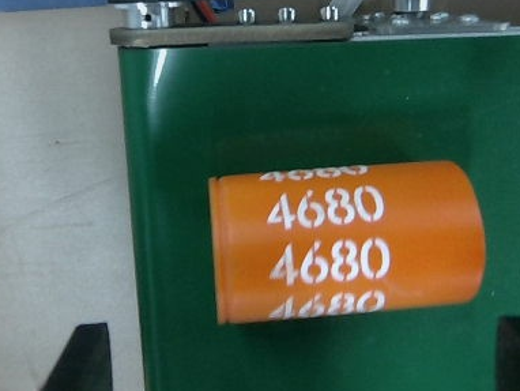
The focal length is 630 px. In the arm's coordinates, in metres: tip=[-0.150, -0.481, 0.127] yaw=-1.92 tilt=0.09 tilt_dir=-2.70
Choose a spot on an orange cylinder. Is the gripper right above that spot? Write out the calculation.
Orange cylinder: pixel (343, 240)
Spot straight below the gripper: (285, 287)
Error right in the image ≈ 0.018 m
Error up in the image ≈ 0.013 m
Image right, in the arm's axes = (cos(yaw), sin(yaw)) = (cos(-1.92), sin(-1.92)) = (-0.342, -0.940)
Image up, in the arm's axes = (-sin(yaw), cos(yaw)) = (0.940, -0.342)
Move = error right · image right + error up · image up = 0.018 · (-0.342, -0.940) + 0.013 · (0.940, -0.342) = (0.006, -0.021) m
New position = tip + move = (-0.150, -0.481) + (0.006, -0.021) = (-0.144, -0.502) m
Length of the move = √(0.006² + (-0.021)²) = 0.022 m
Lined up (within 0.02 m)? 0.022 ≥ 0.02, so no
